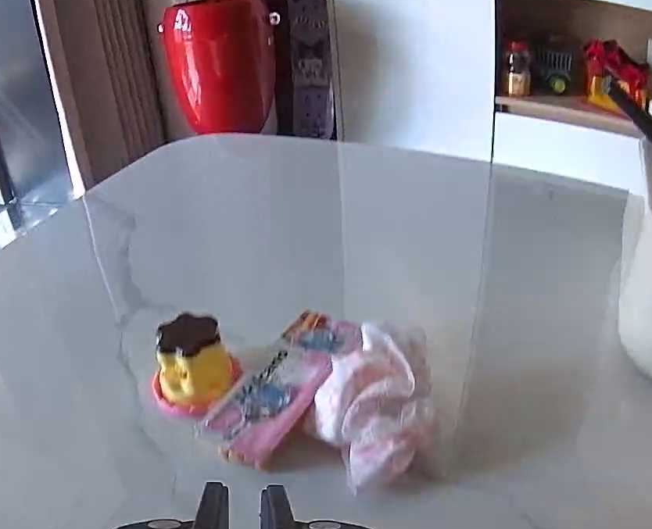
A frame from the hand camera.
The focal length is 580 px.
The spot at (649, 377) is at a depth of 32.7 cm.
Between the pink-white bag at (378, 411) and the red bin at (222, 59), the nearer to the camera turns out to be the pink-white bag.
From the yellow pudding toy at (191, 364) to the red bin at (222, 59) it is 103.7 cm.
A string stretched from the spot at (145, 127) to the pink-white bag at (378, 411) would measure 140.7 cm.
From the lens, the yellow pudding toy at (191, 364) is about 28.4 cm away.
